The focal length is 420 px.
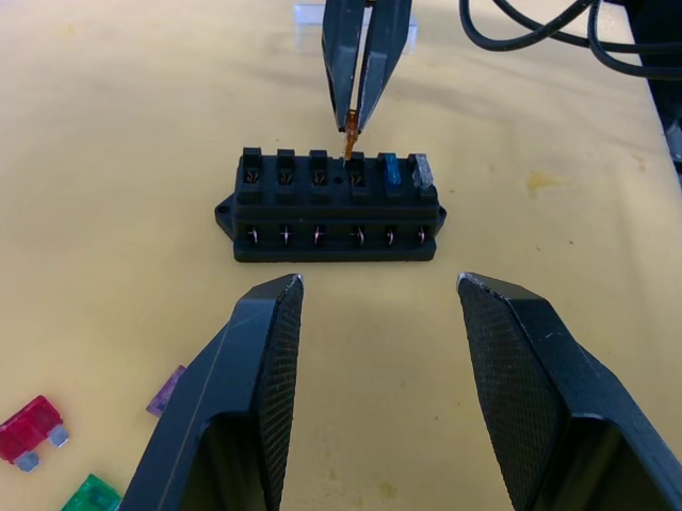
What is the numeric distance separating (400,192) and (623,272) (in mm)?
123

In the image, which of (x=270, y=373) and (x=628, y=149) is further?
(x=628, y=149)

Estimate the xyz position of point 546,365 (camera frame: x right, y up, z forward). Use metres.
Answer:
(0.031, -0.018, 0.062)

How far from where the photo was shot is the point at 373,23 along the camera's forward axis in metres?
0.164

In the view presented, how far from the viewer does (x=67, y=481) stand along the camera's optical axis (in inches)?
5.27

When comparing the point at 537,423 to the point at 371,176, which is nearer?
the point at 537,423

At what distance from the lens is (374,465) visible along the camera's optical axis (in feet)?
0.455

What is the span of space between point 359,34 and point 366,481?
0.166 metres

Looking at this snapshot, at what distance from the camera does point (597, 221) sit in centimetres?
22.7

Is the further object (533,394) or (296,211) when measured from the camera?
(296,211)

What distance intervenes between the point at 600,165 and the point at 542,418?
25.1cm

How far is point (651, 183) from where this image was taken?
0.829 ft

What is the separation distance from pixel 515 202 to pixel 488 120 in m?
0.073

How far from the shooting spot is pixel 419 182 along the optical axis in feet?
0.628

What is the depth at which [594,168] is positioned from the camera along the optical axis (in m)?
0.256

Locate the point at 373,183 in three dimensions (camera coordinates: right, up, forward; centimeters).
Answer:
(1.6, 3.0, 19.4)

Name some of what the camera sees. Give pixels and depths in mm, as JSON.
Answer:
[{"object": "fuse box", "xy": [331, 219], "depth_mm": 189}]

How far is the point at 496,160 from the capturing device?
0.825 feet
